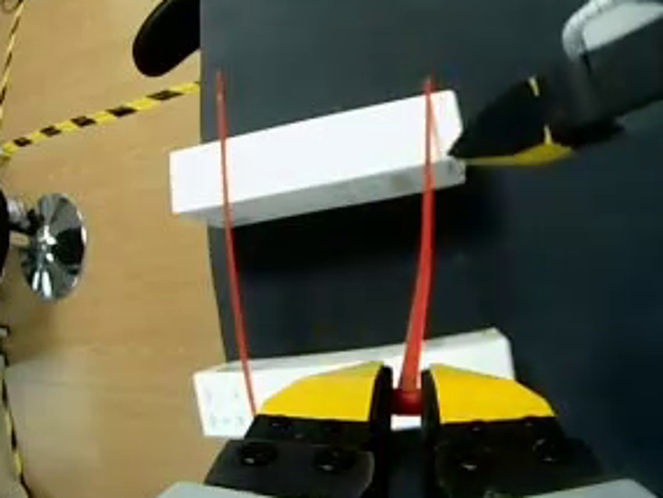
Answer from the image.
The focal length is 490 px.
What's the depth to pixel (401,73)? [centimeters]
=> Estimated at 52.9 cm.
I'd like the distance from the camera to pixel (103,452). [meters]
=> The camera is 1.489 m from pixel (103,452).
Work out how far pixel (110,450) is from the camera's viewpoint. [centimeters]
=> Maybe 148.1 cm.
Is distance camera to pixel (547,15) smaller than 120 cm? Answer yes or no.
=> yes
